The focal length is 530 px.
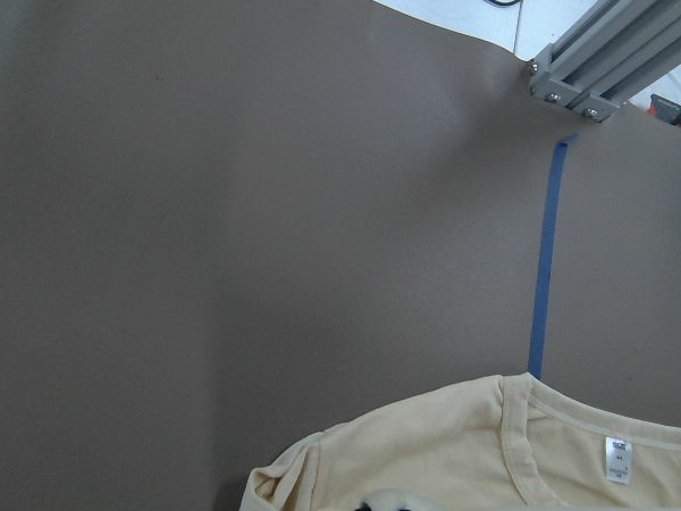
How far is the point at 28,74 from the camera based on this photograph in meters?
0.299

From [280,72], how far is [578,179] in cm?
22.7

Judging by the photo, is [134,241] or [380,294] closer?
[134,241]

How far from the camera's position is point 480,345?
0.333 m

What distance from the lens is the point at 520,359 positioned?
338mm

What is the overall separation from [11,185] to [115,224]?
2.19 inches

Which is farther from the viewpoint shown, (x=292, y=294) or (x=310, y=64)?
(x=310, y=64)

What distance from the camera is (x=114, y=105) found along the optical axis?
30.9 centimetres

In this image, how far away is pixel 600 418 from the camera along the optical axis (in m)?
0.341

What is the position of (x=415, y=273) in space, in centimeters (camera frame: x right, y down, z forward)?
(4.8, 1.1, 33.4)

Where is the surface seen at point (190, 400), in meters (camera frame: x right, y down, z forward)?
(-0.079, 0.076, 0.279)

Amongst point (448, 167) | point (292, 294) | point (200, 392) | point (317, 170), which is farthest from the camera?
point (448, 167)

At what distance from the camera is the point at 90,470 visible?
0.258m

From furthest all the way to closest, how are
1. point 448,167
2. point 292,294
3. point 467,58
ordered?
point 467,58
point 448,167
point 292,294

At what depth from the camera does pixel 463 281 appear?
1.118 ft

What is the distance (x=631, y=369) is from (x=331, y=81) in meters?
0.283

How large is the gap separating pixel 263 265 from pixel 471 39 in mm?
231

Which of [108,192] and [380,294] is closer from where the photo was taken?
[108,192]

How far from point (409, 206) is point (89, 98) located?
0.662 ft

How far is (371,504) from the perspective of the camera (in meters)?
0.200

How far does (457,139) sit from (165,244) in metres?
0.207

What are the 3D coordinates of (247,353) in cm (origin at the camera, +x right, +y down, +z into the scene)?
(-5.1, 5.5, 29.4)

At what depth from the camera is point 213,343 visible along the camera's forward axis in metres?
0.290
